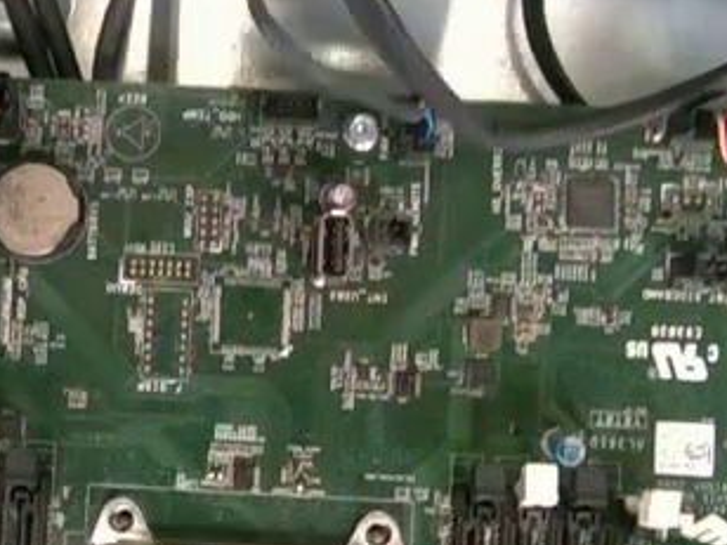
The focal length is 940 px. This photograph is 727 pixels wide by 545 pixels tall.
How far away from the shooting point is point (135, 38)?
220 millimetres

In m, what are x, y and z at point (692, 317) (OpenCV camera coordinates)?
(0.071, 0.010, 0.220)

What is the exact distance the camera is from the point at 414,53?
16.9 cm

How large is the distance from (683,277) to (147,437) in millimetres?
123

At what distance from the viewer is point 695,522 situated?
21.7 centimetres

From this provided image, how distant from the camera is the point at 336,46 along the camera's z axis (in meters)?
0.225

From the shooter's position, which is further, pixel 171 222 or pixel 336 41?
pixel 336 41

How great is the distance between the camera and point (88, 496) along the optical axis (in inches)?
7.77

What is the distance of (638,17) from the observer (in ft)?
0.778

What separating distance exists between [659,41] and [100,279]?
5.67 inches

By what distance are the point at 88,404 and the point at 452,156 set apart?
97 mm

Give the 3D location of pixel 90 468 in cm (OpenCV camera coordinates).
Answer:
(-5.9, 4.3, 19.8)

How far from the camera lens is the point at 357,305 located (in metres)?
0.209

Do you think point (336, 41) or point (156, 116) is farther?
point (336, 41)

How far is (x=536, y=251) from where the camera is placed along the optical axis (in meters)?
0.216

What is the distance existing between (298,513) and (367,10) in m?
0.107

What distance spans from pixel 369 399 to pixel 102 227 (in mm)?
70

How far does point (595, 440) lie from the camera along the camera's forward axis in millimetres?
215

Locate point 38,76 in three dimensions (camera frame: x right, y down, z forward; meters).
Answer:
(-0.075, -0.046, 0.210)

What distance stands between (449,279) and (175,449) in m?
0.071
